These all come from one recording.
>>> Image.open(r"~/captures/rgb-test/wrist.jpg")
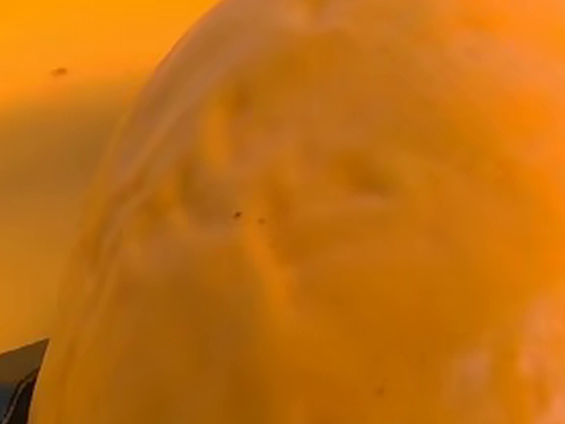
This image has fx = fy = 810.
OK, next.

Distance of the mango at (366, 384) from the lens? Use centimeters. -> 6
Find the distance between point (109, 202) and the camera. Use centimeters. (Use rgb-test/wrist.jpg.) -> 7
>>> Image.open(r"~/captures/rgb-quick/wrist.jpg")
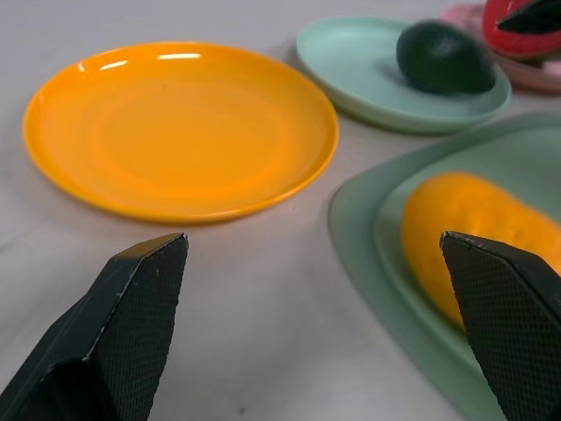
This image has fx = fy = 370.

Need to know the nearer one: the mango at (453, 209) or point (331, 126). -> mango at (453, 209)
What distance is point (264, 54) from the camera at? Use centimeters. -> 35
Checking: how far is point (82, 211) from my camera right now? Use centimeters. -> 20
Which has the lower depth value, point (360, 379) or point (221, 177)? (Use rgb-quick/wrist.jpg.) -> point (360, 379)
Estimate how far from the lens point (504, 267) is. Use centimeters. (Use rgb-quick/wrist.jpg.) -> 7
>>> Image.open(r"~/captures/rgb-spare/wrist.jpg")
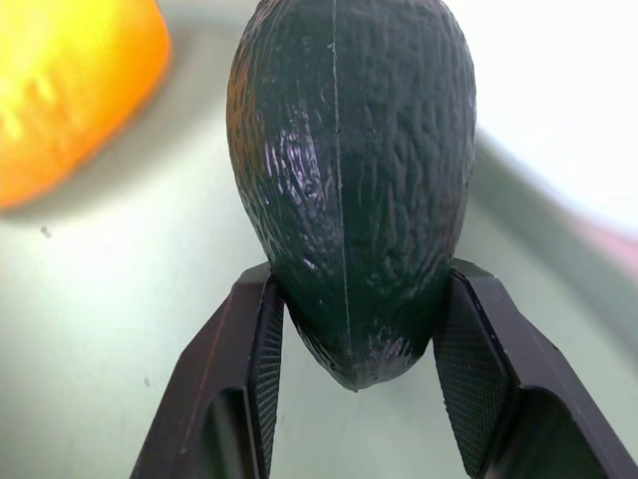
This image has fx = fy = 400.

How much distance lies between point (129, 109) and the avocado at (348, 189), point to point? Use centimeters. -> 10
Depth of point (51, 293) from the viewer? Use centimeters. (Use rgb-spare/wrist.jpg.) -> 13
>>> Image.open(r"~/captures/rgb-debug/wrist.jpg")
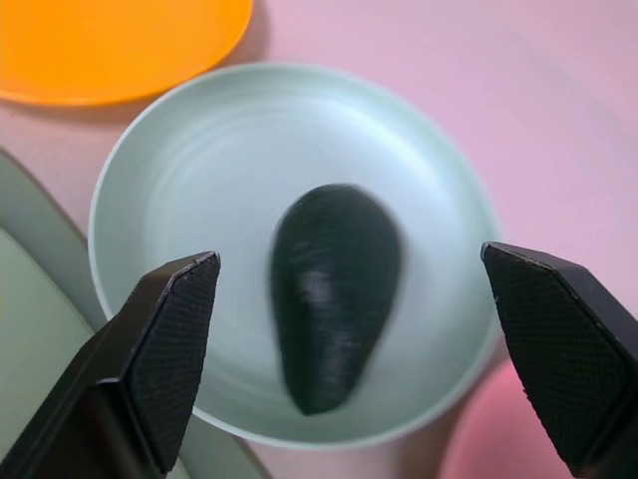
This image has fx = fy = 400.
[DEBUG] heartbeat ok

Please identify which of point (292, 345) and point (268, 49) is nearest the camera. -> point (292, 345)
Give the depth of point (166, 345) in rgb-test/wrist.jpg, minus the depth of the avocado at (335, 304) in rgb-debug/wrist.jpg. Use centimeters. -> -8
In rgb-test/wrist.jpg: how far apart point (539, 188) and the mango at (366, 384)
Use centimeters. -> 2
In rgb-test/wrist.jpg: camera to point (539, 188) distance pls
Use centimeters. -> 6
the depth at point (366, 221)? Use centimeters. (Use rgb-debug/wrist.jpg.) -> 16
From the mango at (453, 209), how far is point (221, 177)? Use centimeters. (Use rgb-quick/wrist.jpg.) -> 13
